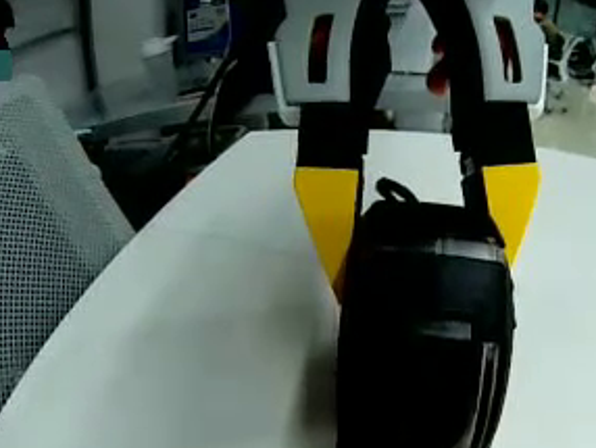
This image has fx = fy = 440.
Query: Give the depth of pixel column 407, row 144 relative to the camera. Give it in m.
Result: 0.468
Query: Tell me how far into the scene pixel column 588, row 36 sits, measured from the camera. Give it in m.
Result: 4.250
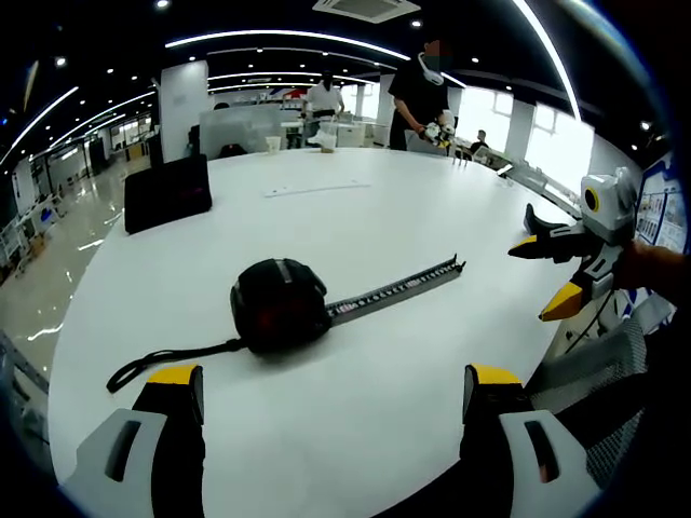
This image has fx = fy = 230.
Query: Give the depth of pixel column 293, row 128 relative to the camera. Give it in m.
Result: 3.097
Query: Tell me how far into the scene pixel column 207, row 403 sits, measured from the camera. Give it in m.
Result: 0.160
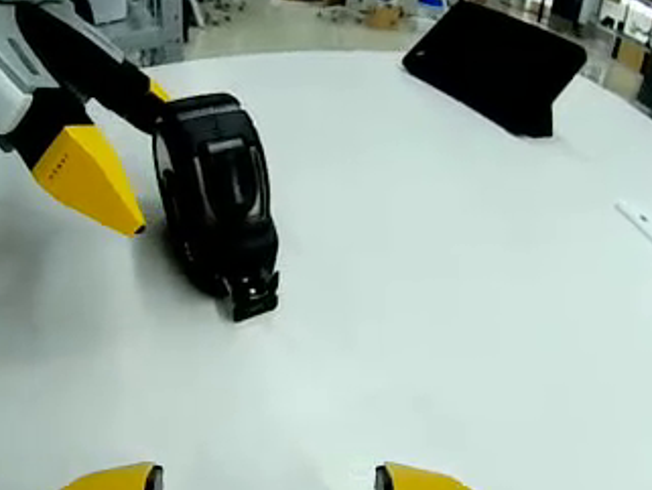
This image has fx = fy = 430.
Query: Give the depth of pixel column 17, row 326 relative to the camera. Give it in m.
Result: 0.181
Query: Tell me how far into the scene pixel column 409, row 326 sits, measured from the camera. Give it in m.
Result: 0.219
